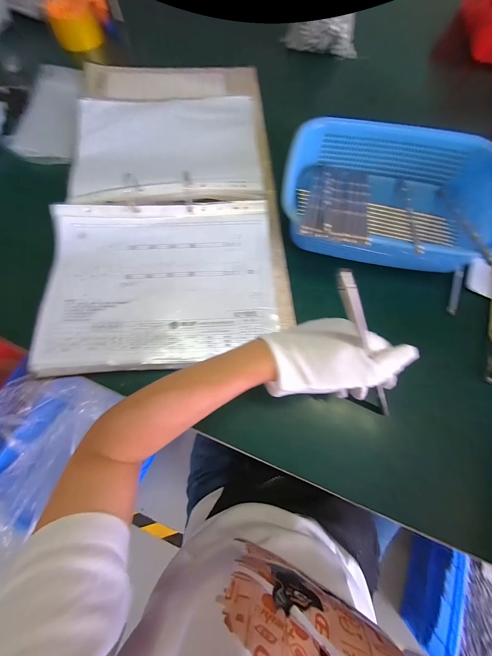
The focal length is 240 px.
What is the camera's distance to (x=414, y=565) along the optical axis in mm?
761

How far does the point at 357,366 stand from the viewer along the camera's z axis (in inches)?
7.57

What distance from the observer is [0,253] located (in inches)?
17.71

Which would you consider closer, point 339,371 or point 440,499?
point 339,371

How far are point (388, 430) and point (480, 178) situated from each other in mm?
411

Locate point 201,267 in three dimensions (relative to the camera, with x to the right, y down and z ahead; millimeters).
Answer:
(-63, -86, 337)

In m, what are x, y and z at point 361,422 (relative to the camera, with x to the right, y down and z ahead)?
(0.227, 0.186, 0.469)

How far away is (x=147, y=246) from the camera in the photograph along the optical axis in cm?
34.4

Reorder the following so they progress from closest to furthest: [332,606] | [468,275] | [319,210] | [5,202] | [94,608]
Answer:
[94,608] → [332,606] → [319,210] → [468,275] → [5,202]

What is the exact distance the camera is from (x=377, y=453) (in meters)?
0.439

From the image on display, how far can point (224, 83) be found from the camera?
0.472m

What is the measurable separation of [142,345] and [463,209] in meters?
0.484

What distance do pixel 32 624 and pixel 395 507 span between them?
0.476 metres

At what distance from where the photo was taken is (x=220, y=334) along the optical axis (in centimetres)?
30.3

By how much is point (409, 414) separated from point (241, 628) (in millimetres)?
369

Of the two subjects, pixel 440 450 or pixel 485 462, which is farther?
pixel 440 450

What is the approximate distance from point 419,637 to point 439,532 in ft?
2.320

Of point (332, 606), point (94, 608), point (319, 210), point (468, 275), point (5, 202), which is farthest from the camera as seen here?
point (5, 202)

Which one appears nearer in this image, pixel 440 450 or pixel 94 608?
pixel 94 608

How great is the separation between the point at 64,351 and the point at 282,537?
13.51 inches

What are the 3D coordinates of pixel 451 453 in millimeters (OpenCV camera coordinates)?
(294, 180, 342)

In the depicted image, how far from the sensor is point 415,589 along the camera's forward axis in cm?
73.8

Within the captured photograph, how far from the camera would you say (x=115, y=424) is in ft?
0.733
